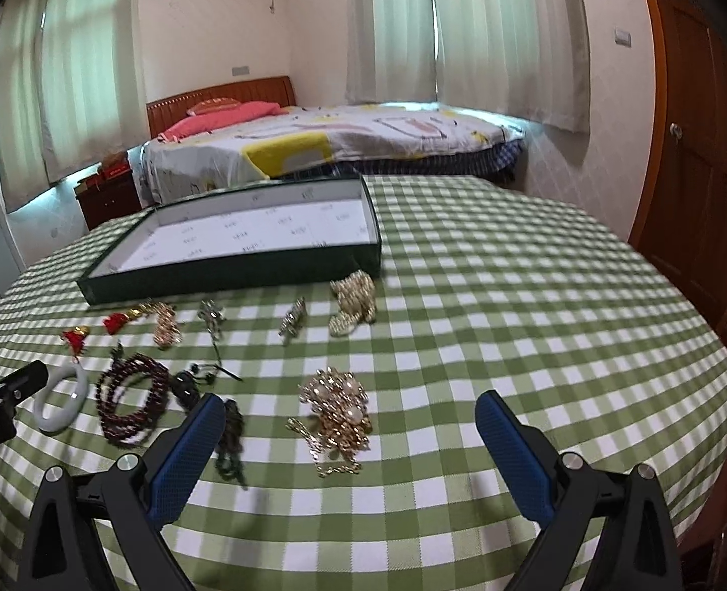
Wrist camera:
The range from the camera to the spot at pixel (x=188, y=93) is 187.3 centimeters.
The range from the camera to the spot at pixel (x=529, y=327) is 21.0 centimeters.
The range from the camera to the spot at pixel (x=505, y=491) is 11.6 centimeters.
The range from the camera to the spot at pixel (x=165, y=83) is 169.9 centimeters.
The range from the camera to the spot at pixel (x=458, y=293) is 24.7 centimeters.
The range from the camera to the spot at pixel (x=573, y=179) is 126.3 centimeters.
